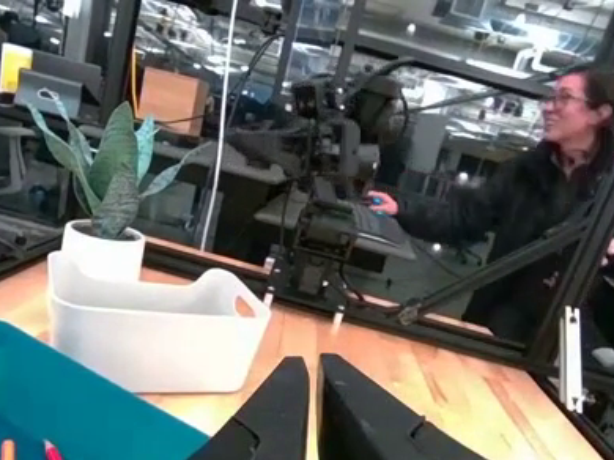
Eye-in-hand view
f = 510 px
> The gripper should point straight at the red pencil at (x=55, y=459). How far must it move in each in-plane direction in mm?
left: 150 mm and down: 168 mm
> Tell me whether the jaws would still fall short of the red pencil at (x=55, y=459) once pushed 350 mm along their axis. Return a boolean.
false
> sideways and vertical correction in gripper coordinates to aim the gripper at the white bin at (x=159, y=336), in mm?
left: 100 mm and down: 131 mm
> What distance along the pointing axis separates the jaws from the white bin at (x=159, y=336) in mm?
296 mm
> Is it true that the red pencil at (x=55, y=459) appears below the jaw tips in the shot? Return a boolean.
true
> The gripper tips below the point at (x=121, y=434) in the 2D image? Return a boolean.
false
